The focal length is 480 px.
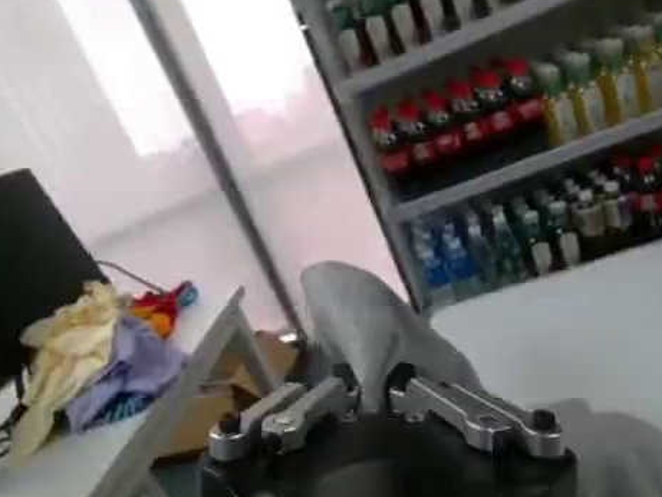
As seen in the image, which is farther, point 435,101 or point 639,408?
point 435,101

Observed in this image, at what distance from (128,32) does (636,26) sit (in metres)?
1.699

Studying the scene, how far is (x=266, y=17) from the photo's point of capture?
5.730ft

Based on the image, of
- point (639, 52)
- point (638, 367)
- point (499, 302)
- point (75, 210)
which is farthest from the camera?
point (75, 210)

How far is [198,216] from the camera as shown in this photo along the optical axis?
208.9cm

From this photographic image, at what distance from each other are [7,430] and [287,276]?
1.405 m

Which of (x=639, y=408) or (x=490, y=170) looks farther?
(x=490, y=170)

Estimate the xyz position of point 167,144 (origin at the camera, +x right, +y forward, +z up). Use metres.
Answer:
(-0.679, 1.987, 0.432)

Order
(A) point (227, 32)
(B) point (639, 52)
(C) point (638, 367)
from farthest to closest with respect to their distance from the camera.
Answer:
(A) point (227, 32) → (B) point (639, 52) → (C) point (638, 367)

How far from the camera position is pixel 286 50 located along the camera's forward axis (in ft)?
5.824

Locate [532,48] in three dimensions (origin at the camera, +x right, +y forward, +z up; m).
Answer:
(0.604, 1.407, 0.601)

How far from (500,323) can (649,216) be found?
0.985m

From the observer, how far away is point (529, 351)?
44.3cm

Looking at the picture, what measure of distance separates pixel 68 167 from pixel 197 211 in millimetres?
595

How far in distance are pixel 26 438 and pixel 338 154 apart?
56.40 inches

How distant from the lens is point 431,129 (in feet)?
4.030

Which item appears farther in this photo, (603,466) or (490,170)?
(490,170)

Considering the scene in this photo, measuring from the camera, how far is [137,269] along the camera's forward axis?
224.0cm

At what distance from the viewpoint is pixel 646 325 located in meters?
0.406

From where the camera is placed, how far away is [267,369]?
1.072 metres

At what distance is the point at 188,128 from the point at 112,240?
2.199ft

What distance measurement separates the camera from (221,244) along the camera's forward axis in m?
2.126

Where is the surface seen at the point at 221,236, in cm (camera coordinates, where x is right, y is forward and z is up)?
(-48.0, 210.7, 5.3)
